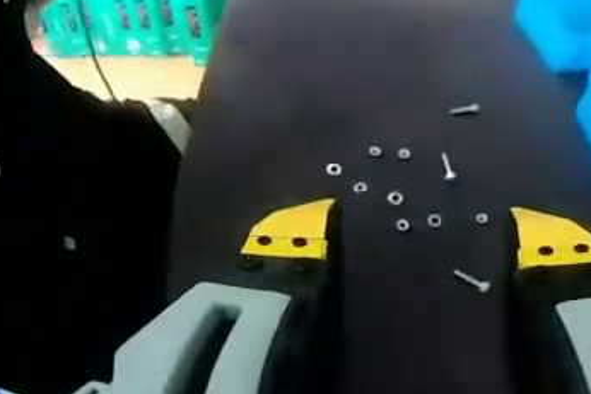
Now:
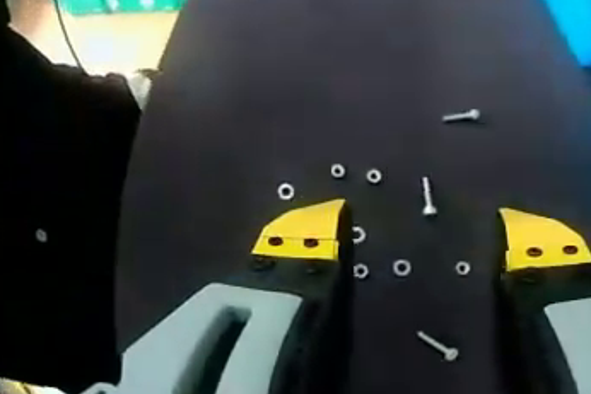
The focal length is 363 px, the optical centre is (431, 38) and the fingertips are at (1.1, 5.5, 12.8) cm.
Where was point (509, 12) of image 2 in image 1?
[491, 35]
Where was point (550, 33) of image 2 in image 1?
[527, 49]
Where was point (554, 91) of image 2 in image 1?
[534, 94]
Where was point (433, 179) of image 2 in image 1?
[449, 157]
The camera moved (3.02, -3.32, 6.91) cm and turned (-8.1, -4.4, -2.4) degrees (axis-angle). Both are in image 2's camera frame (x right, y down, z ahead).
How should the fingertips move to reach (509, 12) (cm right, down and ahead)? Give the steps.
In image 1: (491, 35)
Lens distortion: small
Without the rotation = (491, 35) rotated by (8.1, 4.4, 2.4) degrees = (522, -14)
Parallax in y = -14 - 12 = -26 px
Pixels from centre = -14 - 38 = -52 px
Depth = (focal length * move down - pixels from centre * move ahead) / parallax = (363 * (-3.32) - (-52) * 6.91) / (-26) = (-1205.16 - (-359.32)) / (-26) = -845.84 / (-26) = 32.5 cm
Right of the camera ~ 7.2 cm
Down from the camera ~ -2.4 cm
Offset = (right, down, depth) - fingertips = (7.2, -2.4, 32.5) - (1.1, 5.5, 12.8) = (6.1, -7.9, 19.7) cm
Is that point where the fingertips would close? no
